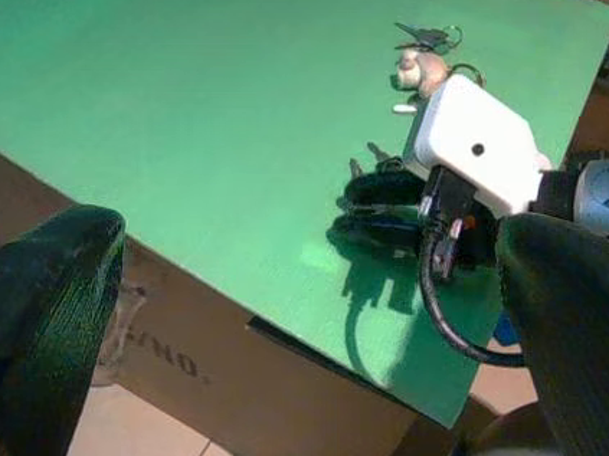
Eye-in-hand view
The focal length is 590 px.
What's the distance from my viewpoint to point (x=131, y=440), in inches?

31.1in

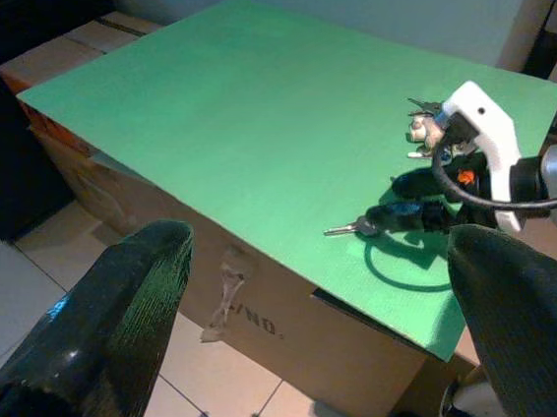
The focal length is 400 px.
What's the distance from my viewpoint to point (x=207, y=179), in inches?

16.8in

